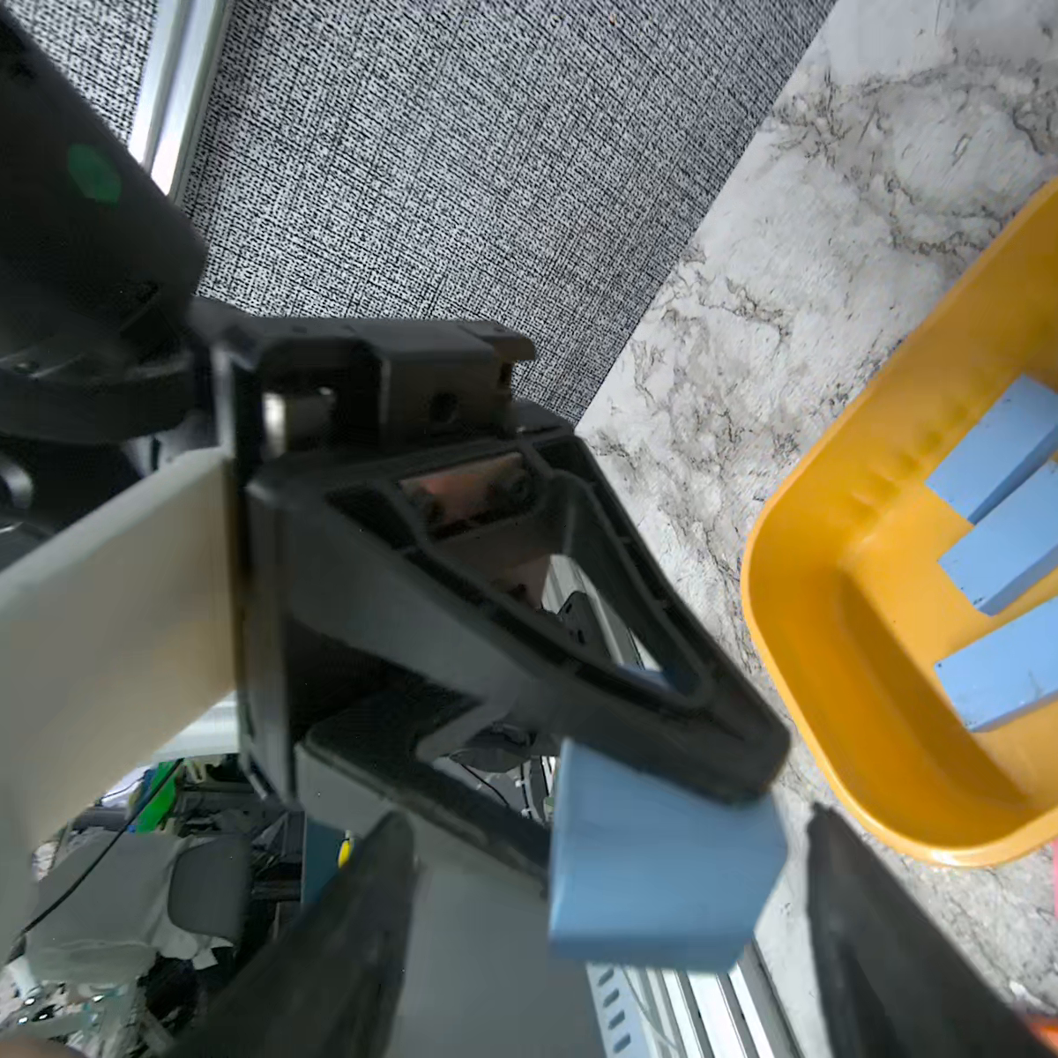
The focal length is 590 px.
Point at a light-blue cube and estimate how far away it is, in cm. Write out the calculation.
Pixel: (655, 870)
Opposite edges: (550, 844), (766, 898)
Apparent span = sqrt((766 - 550)**2 + (898 - 844)**2) = 223 px
Actual span ~ 3.3 cm
Depth = focal length * actual span / apparent span = 590 * 3.3 / 223 = 8.7 cm
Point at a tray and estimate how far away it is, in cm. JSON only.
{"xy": [821, 659], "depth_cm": 29.0}
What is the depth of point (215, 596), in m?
0.10
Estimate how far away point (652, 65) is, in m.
0.54
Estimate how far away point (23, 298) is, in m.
0.11
